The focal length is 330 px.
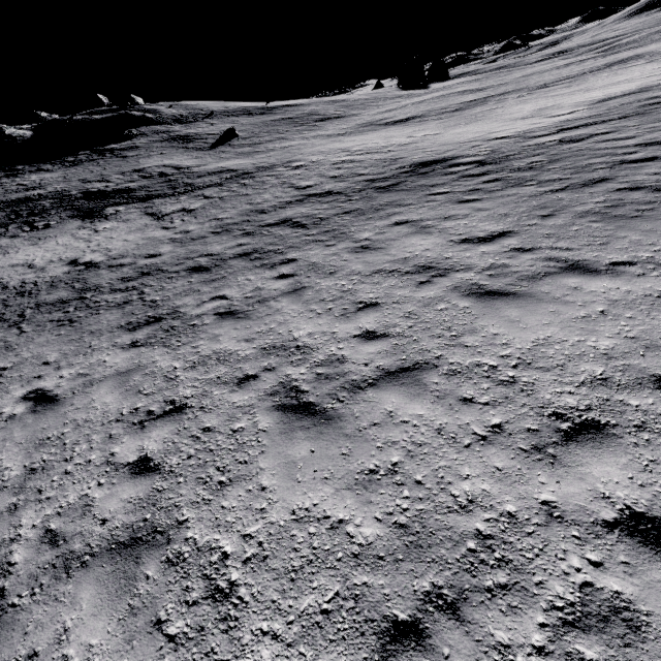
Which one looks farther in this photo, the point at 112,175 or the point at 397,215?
the point at 112,175

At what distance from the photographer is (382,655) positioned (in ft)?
8.55

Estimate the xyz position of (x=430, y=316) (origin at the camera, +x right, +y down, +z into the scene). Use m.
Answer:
(1.83, -0.26, 6.08)

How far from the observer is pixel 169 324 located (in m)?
8.44

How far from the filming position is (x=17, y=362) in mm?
8672

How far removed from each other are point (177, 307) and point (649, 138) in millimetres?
16504

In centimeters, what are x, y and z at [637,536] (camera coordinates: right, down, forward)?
(263, 176, 283)

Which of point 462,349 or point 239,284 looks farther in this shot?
point 239,284

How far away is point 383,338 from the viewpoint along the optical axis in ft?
19.3

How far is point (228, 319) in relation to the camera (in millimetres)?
7895

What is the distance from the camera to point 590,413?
3.82 meters

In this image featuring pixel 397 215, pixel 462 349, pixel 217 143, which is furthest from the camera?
pixel 217 143

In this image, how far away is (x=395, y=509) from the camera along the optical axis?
3.47m

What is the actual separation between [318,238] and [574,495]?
9.62 m

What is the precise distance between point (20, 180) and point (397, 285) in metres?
44.4

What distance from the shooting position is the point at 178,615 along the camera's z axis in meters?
3.17

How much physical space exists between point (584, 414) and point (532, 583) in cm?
201

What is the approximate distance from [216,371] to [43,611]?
3.66 m

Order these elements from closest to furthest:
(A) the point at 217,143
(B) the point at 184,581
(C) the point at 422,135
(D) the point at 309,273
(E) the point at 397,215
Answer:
(B) the point at 184,581
(D) the point at 309,273
(E) the point at 397,215
(C) the point at 422,135
(A) the point at 217,143

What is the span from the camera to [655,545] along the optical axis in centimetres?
275

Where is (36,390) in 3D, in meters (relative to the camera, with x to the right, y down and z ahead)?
(-6.50, 1.34, 7.31)

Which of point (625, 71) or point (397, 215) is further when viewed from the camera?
point (625, 71)

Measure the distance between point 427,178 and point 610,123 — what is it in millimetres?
8416
